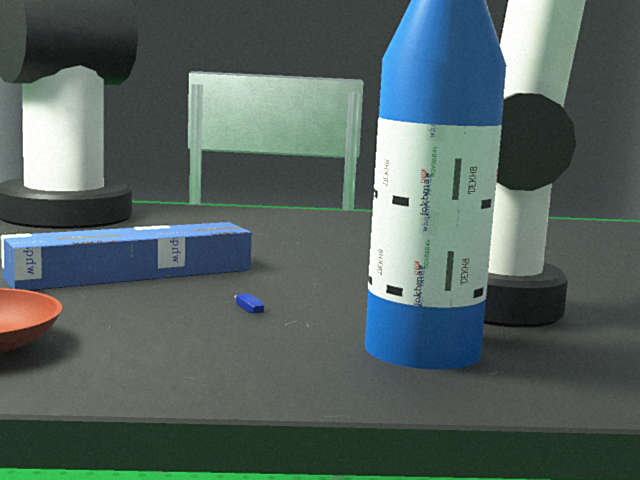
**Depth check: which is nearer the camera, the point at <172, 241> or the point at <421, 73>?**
point at <421, 73>

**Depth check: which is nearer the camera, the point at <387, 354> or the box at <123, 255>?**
point at <387, 354>

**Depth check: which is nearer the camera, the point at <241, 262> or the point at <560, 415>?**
point at <560, 415>

